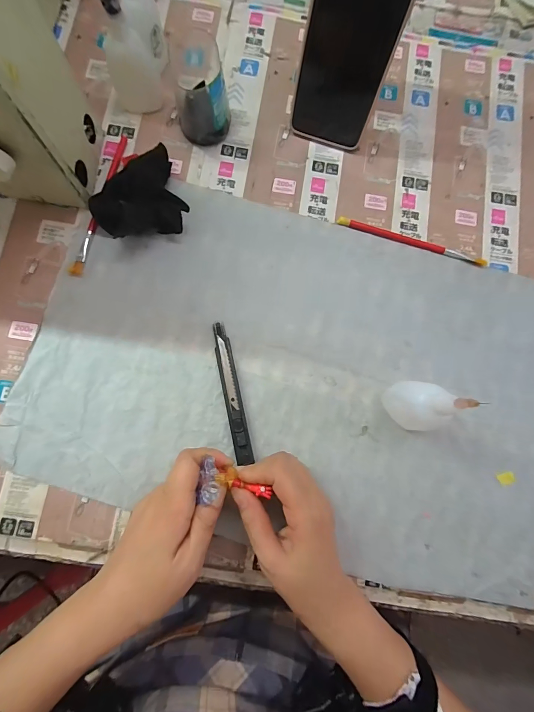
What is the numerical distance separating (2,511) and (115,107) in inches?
15.63

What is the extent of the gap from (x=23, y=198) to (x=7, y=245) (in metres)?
0.051

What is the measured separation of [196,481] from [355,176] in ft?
1.087

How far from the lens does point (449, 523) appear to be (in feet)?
0.954

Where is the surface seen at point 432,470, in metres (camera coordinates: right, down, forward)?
(0.151, 0.105, 0.298)

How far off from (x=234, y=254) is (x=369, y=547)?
0.291 m

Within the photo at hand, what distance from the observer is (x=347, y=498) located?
287mm

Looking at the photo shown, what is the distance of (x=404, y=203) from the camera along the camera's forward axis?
0.340 metres

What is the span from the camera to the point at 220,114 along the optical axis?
12.18 inches

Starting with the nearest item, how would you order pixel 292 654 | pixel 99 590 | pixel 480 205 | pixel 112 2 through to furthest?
pixel 99 590, pixel 112 2, pixel 292 654, pixel 480 205

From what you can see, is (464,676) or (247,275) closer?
(247,275)

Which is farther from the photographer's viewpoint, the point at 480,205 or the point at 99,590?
the point at 480,205

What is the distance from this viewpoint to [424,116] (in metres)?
0.358

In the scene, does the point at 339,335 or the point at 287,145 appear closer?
the point at 339,335

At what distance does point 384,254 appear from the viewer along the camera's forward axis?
328 millimetres

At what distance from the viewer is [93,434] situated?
283 millimetres

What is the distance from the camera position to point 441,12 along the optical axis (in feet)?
1.244

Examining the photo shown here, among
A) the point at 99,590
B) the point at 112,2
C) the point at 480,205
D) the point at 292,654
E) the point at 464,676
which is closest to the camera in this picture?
the point at 99,590

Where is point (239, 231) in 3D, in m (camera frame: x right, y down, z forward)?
(-0.027, -0.122, 0.320)

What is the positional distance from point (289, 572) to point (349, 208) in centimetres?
32.6

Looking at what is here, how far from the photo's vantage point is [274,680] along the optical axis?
0.286 m

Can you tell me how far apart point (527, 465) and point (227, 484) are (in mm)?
273

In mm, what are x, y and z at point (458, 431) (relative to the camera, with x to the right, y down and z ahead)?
(177, 70, 302)
